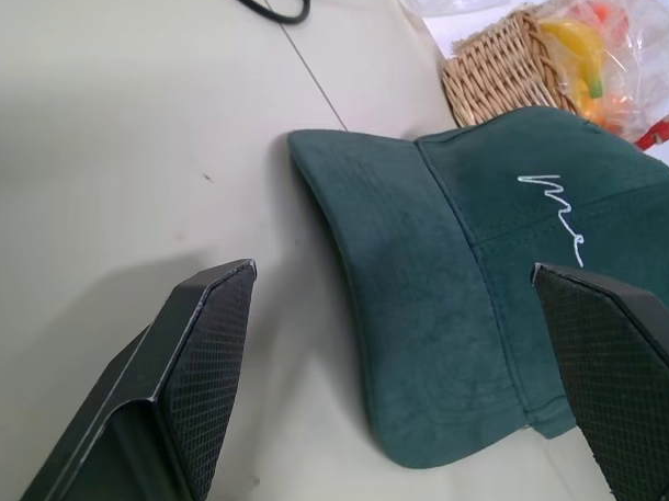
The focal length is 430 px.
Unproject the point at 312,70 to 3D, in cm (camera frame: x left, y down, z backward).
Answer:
(1.3, -10.1, -24.2)

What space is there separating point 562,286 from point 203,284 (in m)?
0.07

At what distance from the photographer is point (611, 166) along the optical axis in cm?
20.1

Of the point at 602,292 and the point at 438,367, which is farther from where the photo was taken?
the point at 438,367

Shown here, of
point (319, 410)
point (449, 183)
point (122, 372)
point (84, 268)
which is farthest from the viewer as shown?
point (449, 183)

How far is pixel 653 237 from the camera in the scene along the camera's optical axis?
0.19 m

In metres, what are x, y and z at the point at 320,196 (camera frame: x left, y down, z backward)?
(0.005, -0.021, -0.168)

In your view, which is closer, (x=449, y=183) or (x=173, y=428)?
(x=173, y=428)

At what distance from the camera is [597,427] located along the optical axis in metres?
0.08

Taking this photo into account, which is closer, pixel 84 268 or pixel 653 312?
pixel 653 312

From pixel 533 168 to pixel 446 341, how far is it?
0.10m

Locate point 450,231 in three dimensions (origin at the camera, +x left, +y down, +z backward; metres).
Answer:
(-0.050, -0.008, -0.190)

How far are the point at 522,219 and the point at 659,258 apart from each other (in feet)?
0.20

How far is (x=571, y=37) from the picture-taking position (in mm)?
379

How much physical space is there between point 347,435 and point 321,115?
0.17 metres

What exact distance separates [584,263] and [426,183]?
0.08 meters

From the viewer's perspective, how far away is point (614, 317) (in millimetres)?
71

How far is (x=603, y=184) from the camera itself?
19.4 cm

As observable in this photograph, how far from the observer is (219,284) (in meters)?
0.08

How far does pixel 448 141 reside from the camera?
0.25 m

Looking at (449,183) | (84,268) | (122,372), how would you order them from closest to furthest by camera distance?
(122,372) < (84,268) < (449,183)

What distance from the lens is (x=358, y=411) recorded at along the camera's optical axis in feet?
0.54
